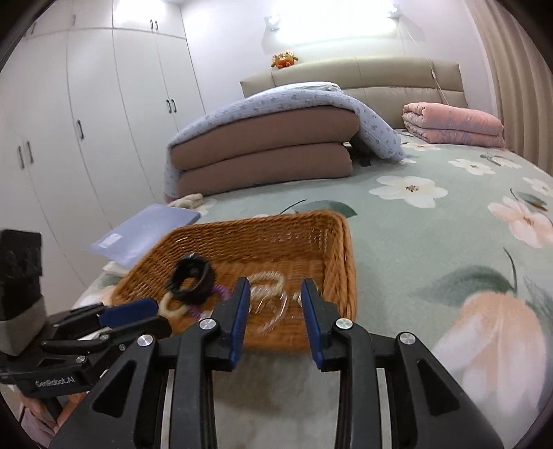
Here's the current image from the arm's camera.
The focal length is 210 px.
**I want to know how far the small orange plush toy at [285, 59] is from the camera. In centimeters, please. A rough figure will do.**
132 centimeters.

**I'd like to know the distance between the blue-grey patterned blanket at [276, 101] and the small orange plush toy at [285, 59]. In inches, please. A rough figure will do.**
51 inches.

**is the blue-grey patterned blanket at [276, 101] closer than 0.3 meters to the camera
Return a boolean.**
False

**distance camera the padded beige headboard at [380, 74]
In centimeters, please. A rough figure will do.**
111 centimeters.

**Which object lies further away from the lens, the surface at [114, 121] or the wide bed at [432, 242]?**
The surface at [114, 121].

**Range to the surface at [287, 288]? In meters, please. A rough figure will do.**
0.24 meters.

